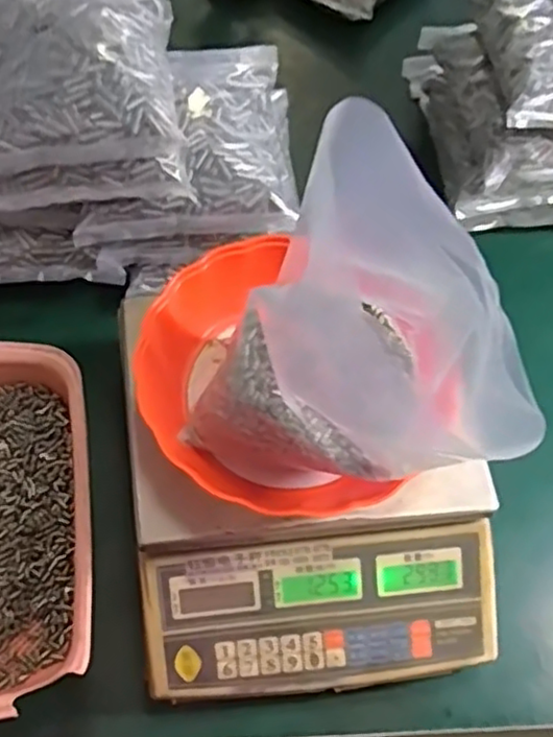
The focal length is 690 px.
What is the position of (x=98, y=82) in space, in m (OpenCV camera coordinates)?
(-0.133, -0.203, 0.540)

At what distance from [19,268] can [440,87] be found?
1.478 feet

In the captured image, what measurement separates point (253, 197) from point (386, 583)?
337mm

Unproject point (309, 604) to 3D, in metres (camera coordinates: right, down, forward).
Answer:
(0.024, 0.170, 0.479)

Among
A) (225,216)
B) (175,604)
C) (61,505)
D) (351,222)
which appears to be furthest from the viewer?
(225,216)

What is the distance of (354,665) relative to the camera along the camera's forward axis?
0.478 meters

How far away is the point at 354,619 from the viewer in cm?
48.1

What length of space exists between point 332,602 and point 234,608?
71 mm

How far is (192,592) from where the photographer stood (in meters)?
0.467

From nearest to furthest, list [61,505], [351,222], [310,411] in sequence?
[351,222] → [310,411] → [61,505]

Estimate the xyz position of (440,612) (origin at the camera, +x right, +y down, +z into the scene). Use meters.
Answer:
(0.119, 0.177, 0.490)

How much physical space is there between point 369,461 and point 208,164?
316 mm

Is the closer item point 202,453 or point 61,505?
point 202,453

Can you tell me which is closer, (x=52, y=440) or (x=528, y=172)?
(x=52, y=440)

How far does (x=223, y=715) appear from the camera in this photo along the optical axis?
49.5 centimetres

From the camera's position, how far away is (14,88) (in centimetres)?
54.2

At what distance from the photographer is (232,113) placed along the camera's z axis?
0.648 metres

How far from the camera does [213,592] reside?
46.9 centimetres

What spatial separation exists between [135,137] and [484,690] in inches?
19.84

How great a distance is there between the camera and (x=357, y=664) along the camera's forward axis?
0.478 m

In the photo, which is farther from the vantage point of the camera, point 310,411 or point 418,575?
point 418,575

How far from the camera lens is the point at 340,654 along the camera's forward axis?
1.565ft

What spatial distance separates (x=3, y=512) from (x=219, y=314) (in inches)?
9.34
